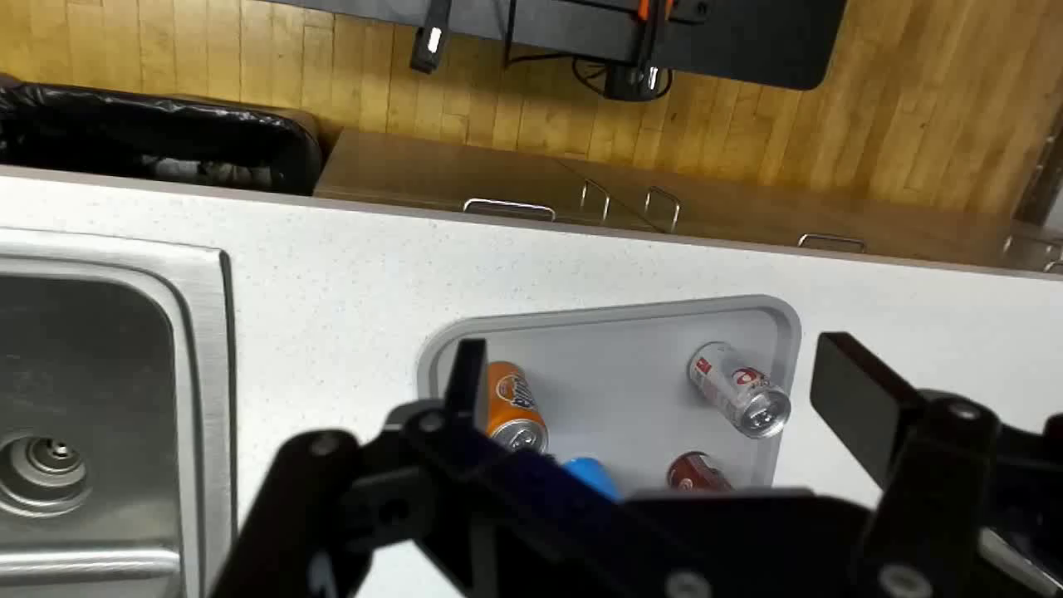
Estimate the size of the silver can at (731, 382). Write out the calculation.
True span: about 11.5 cm
Endpoints: (698, 349), (781, 430)
Span in the image = sqrt((781 - 698)^2 + (430 - 349)^2) = 116 px
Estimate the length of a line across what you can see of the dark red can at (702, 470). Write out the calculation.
True span: about 6.1 cm
Endpoints: (668, 469), (721, 472)
Span in the image = sqrt((721 - 668)^2 + (472 - 469)^2) = 53 px
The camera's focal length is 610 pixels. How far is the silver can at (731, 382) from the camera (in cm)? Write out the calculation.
Distance = focal length * true span / span in the image = 610 * 11.5 / 116 = 60.5 cm
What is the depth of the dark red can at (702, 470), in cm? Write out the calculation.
Distance = focal length * true span / span in the image = 610 * 6.1 / 53 = 70.2 cm
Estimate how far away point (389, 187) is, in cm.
84.8
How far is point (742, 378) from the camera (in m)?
0.586
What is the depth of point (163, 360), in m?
0.656
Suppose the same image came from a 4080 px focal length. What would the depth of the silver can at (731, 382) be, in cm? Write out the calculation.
Distance = focal length * true span / span in the image = 4080 * 11.5 / 116 = 404.5 cm
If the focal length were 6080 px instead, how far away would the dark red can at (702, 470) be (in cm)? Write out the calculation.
Distance = focal length * true span / span in the image = 6080 * 6.1 / 53 = 699.8 cm
